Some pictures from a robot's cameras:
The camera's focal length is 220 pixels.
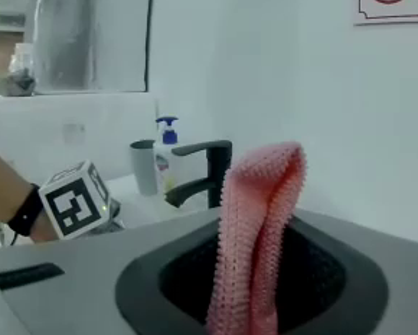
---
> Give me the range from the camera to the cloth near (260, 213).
9.1 cm
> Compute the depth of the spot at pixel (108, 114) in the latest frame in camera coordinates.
63.7 cm
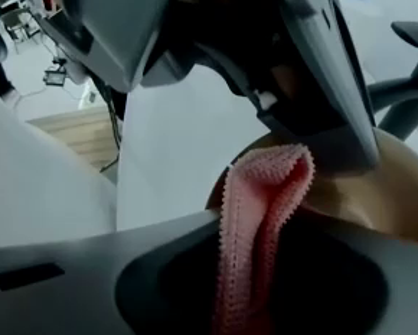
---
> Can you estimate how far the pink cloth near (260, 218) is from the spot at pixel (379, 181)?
7.9 cm
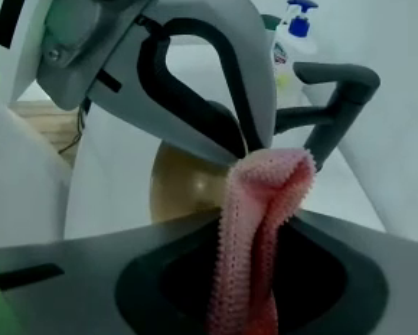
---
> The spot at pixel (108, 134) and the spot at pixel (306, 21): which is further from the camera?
The spot at pixel (108, 134)
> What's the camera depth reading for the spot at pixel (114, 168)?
32.6 cm
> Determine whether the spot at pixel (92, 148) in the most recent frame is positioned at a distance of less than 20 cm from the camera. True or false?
False
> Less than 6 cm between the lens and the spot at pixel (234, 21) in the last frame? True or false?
False
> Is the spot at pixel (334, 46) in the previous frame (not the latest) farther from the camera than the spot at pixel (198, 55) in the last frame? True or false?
False
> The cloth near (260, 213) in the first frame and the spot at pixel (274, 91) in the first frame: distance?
32.2 cm
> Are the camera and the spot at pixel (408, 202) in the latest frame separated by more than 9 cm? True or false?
True
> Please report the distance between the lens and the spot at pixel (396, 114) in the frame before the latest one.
17.9 cm
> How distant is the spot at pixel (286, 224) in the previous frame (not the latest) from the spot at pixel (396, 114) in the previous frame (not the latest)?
21.8 cm
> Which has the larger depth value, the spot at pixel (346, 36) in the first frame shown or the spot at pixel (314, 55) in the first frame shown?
The spot at pixel (314, 55) in the first frame shown
